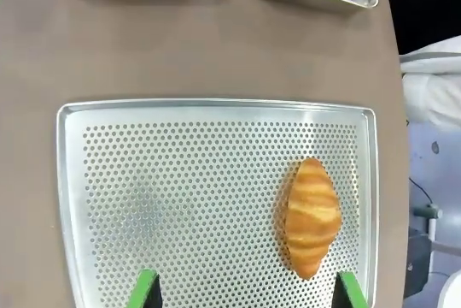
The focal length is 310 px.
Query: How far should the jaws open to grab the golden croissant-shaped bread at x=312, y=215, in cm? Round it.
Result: 7
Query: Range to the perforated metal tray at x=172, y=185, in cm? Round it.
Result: 33
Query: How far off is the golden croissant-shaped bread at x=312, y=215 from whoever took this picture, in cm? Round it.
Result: 34
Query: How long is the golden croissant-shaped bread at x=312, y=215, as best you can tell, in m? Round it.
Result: 0.14
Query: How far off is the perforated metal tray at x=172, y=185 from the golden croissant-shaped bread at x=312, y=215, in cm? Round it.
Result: 16
